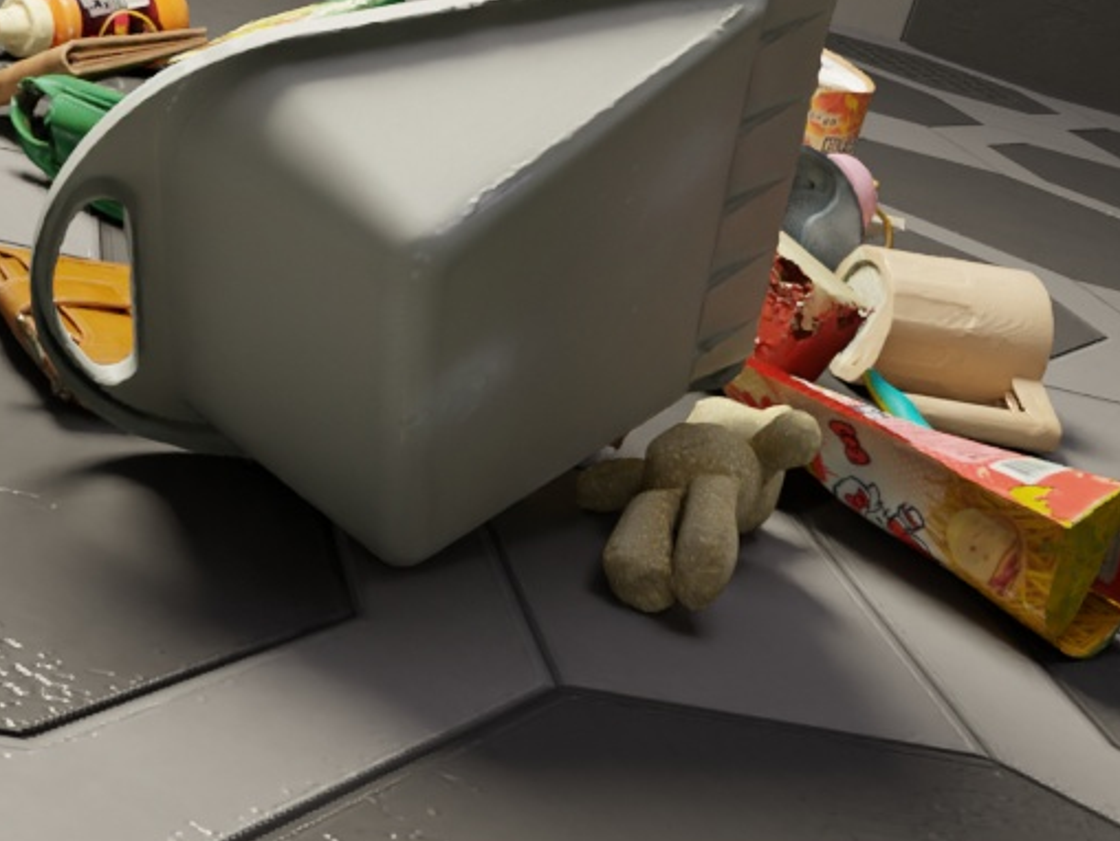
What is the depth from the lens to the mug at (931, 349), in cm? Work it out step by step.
Edges: (832, 359), (1051, 358)
True span across the line of sight ≈ 12.3 cm
Apparent span = sqrt((1051 - 832)^2 + (359 - 358)^2) = 219 px
Focal length ≈ 2020 px
Distance = focal length * true span / apparent span = 2020 * 12.3 / 219 = 113.5 cm
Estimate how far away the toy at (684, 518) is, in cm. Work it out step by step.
Edges: (589, 466), (805, 466)
True span across the line of sight ≈ 8.6 cm
Apparent span = 805 - 589 = 216 px
Distance = focal length * true span / apparent span = 2020 * 8.6 / 216 = 80.4 cm
